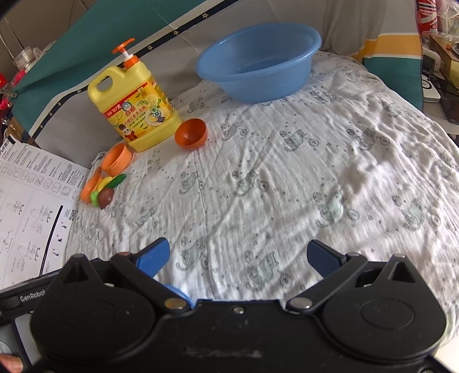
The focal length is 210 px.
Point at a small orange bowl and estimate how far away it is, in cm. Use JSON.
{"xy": [192, 132], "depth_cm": 41.3}
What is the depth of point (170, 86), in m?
0.53
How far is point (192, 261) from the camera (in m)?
0.27
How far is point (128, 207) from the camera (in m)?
0.39
